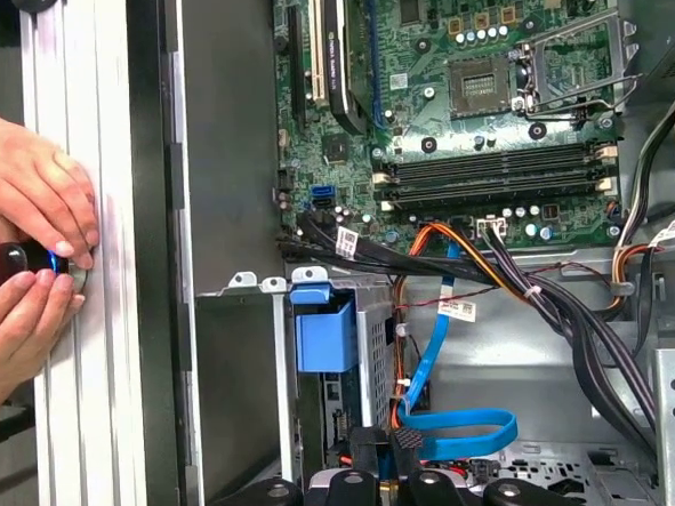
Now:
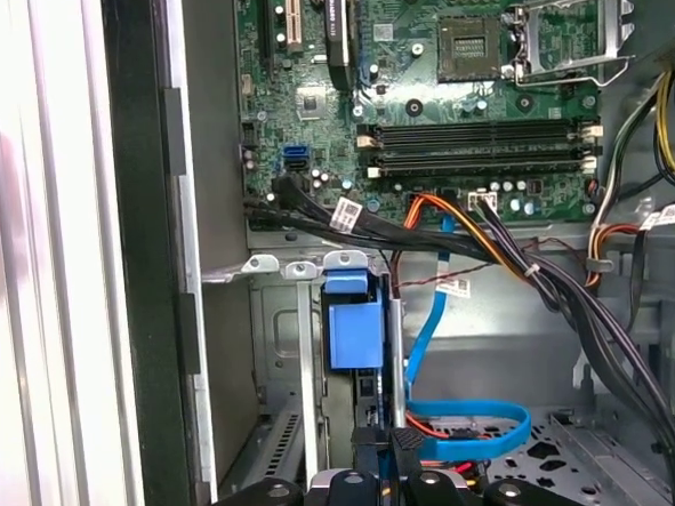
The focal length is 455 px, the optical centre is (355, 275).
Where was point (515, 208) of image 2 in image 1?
[531, 233]
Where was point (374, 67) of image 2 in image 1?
[388, 112]
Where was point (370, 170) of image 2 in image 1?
[383, 204]
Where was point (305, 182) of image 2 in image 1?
[326, 217]
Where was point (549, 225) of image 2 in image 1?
[574, 250]
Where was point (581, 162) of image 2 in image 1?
[595, 183]
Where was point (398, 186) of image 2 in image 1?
[412, 217]
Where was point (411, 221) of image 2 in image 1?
[416, 248]
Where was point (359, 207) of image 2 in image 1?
[355, 235]
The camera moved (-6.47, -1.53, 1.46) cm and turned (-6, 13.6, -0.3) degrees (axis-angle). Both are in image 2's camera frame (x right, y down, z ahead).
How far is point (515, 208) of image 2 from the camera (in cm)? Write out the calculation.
In image 1: (531, 233)
Lens distortion: small
Without the rotation = (531, 233) rotated by (6, -13.6, 0.3) degrees = (417, 189)
Disparity in x = 417 - 515 = -98 px
Pixels from centre = 417 - 355 = 62 px
Depth = (focal length × move right - pixels from centre × move ahead) / disparity = (455 × (-6.47) - 62 × 1.46) / (-98) = (-2943.85 - 90.52) / (-98) = -3034.37 / (-98) = 31.0 cm
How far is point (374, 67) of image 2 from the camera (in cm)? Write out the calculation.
In image 1: (388, 112)
Lens distortion: small
Without the rotation = (388, 112) rotated by (6, -13.6, 0.3) degrees = (279, 53)
Disparity in x = 279 - 374 = -95 px
Pixels from centre = 279 - 355 = -76 px
Depth = (focal length × move right - pixels from centre × move ahead) / disparity = (455 × (-6.47) - (-76) × 1.46) / (-95) = (-2943.85 - (-110.96)) / (-95) = -2832.89 / (-95) = 29.8 cm
